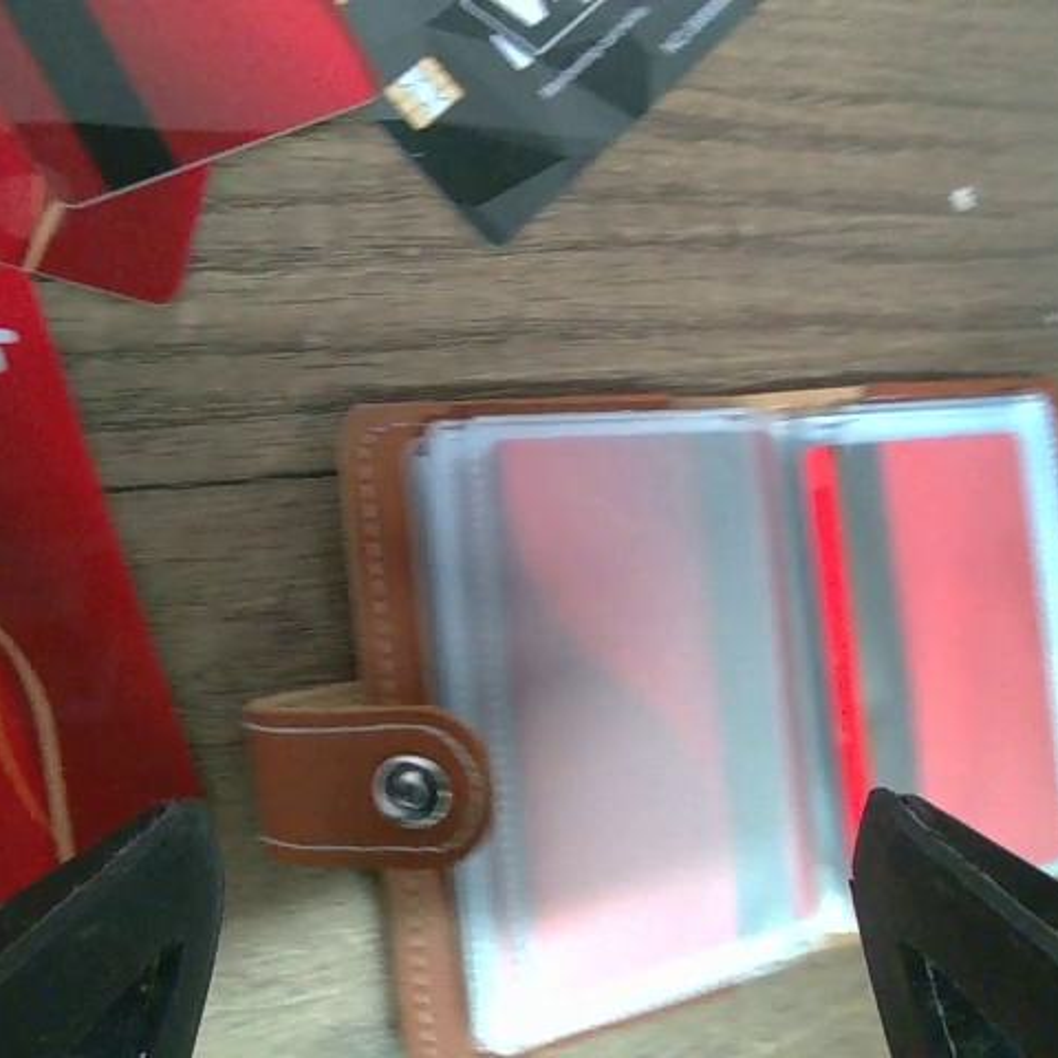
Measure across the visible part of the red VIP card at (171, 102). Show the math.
Physical size ≈ 5.3 cm
Edges: (1, 102), (366, 102)
Apparent size = 366 − 1 = 365 px
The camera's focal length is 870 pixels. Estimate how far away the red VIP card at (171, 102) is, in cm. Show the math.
Depth = focal length × physical size / apparent size = 870 × 5.3 / 365 = 12.6 cm
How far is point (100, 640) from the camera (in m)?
0.122
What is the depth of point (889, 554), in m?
0.158
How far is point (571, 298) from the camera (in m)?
0.152
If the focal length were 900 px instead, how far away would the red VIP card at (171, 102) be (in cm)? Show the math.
Depth = focal length × physical size / apparent size = 900 × 5.3 / 365 = 13.1 cm
